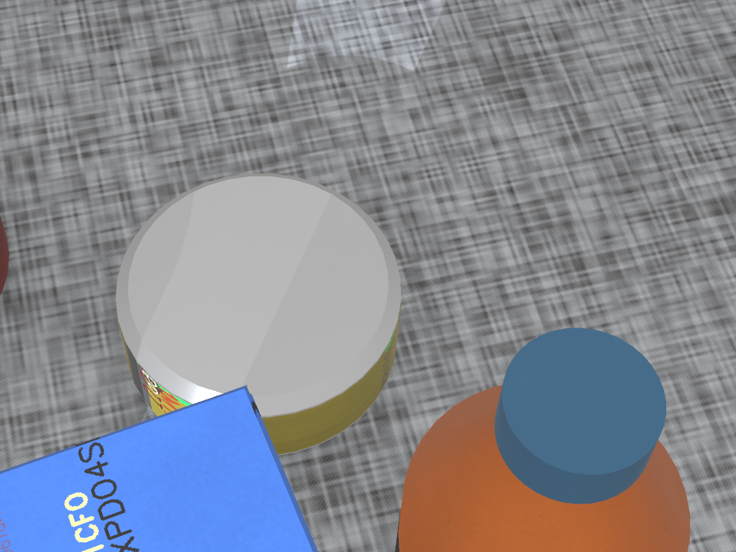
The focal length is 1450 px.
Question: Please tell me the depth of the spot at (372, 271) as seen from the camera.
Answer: From where the picture was taken, the spot at (372, 271) is about 17.0 inches away.

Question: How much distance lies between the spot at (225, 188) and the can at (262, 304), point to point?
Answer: The distance from the spot at (225, 188) to the can at (262, 304) is 1.7 inches.

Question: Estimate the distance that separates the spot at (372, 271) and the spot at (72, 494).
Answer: distance from the spot at (372, 271) to the spot at (72, 494) is roughly 9.3 inches

